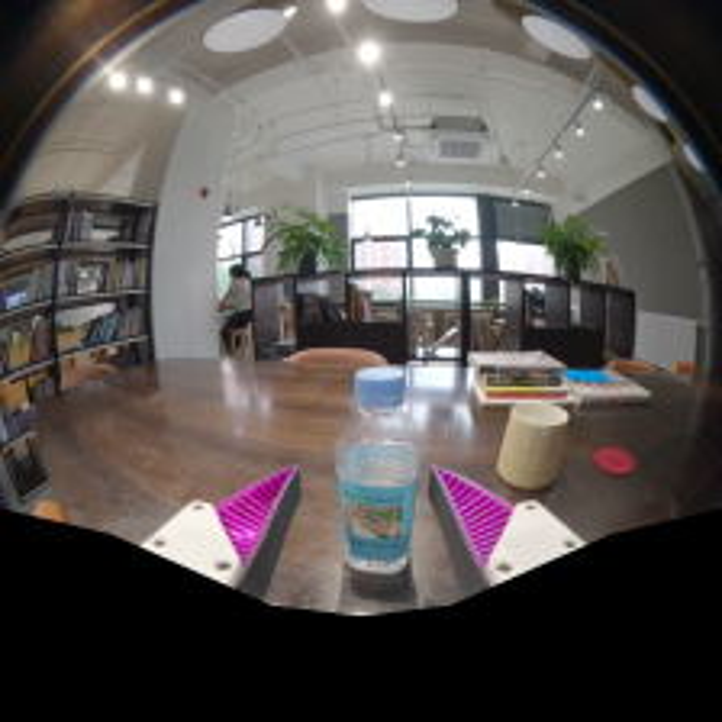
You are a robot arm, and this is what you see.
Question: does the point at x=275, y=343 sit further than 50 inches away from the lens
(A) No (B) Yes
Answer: (B)

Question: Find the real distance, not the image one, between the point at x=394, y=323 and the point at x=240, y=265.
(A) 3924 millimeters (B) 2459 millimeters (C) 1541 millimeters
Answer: (B)

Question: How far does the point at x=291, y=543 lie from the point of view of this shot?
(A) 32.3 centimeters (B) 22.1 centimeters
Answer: (B)

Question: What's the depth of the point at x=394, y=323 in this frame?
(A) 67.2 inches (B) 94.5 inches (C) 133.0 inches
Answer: (A)

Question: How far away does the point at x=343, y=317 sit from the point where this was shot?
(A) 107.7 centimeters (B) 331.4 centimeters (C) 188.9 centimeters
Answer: (C)

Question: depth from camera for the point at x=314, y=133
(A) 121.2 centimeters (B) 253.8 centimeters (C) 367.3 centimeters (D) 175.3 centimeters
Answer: (C)

